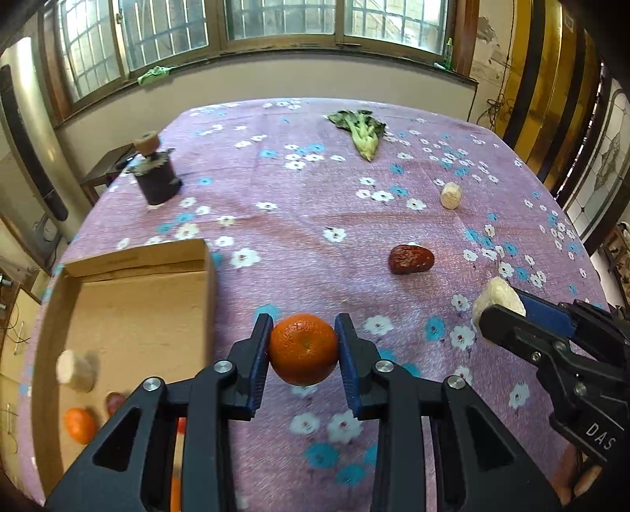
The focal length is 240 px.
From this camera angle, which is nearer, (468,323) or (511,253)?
(468,323)

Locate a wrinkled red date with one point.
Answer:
[412,258]

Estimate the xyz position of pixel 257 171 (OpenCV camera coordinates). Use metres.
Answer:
(-0.062, -0.119, 0.313)

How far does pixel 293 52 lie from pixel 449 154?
95.9cm

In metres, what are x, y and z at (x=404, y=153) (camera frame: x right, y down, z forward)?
(0.170, -0.174, 0.353)

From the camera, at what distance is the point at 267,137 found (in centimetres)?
38.1

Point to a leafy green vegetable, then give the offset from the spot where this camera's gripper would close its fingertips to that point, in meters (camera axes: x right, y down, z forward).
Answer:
[360,130], offset (0.095, -0.244, 0.221)

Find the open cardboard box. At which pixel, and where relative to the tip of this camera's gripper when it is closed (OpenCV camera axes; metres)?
[138,292], offset (-0.163, -0.001, 0.069)

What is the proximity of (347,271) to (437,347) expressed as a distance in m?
0.105

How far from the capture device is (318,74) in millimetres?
927

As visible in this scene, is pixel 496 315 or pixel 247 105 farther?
pixel 247 105

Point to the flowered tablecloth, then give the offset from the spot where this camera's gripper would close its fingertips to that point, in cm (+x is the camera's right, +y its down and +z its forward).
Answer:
(315, 221), offset (1.4, -7.4, 12.2)

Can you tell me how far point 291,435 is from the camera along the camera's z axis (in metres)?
0.133

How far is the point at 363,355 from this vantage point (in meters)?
0.085

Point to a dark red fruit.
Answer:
(115,402)

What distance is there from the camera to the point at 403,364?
0.532ft

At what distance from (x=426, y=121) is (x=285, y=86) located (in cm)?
82.6

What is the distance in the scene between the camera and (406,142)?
379 millimetres

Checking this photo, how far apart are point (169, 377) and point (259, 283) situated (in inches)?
4.44

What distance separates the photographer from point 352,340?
94mm

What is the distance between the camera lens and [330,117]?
425 millimetres

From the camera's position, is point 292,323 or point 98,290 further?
point 98,290
